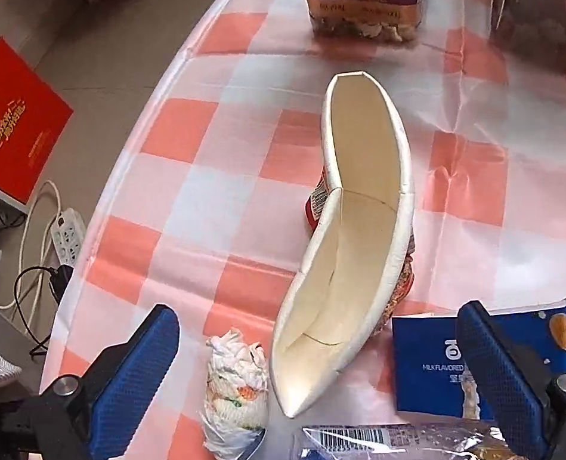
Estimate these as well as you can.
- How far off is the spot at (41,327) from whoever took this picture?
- It's about 0.571 m away.
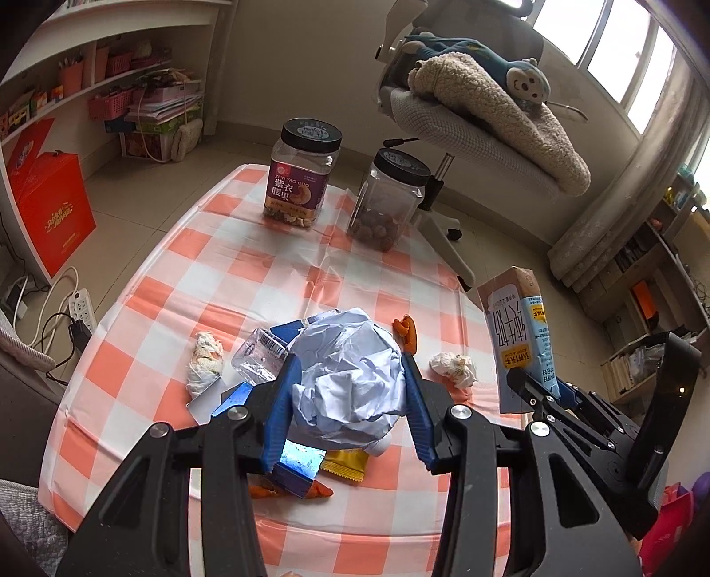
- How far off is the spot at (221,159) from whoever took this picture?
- It's about 1.016 m away.
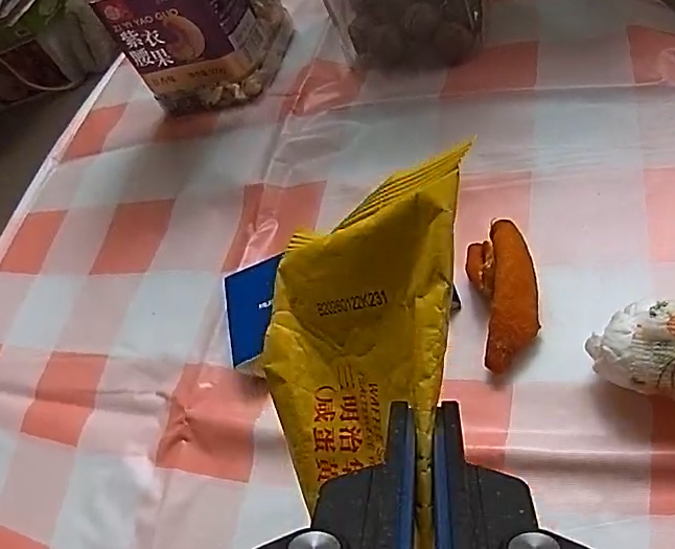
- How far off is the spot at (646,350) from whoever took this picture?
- It's about 0.204 m away.
